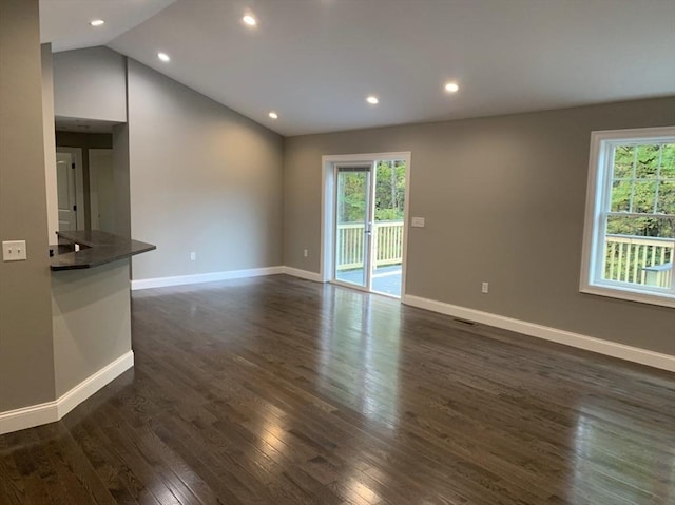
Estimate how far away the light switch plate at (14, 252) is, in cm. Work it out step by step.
Endpoints: (2, 250), (26, 250)
Real size: about 14.1 cm
Size in the image = 26 - 2 = 24 px
Focal length: about 480 px
Distance = focal length * real size / size in the image = 480 * 14.1 / 24 = 282.0 cm
